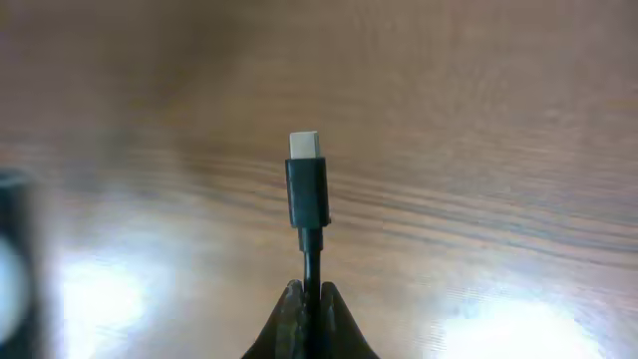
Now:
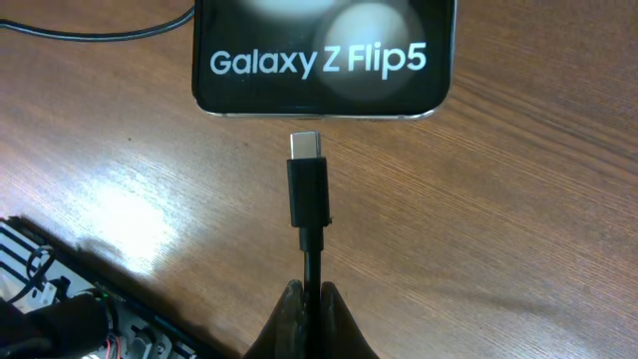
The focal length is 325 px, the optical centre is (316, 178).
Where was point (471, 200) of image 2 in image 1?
hidden
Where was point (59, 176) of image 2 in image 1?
out of view
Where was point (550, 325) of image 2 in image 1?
out of view
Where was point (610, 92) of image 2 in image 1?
[407, 140]
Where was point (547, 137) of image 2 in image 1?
[355, 214]
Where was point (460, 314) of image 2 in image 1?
out of view
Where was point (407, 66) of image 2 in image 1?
out of view
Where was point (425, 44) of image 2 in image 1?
moved
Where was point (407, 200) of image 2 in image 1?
[226, 329]
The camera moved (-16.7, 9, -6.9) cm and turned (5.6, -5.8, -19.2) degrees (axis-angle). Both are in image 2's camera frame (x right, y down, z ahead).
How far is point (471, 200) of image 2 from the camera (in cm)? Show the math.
Same point in image 1: hidden, so can't triangulate
Depth by eye ≈ 29.2 cm
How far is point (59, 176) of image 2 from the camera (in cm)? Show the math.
Same point in image 1: out of view, so can't triangulate
Depth by eye ≈ 41.7 cm
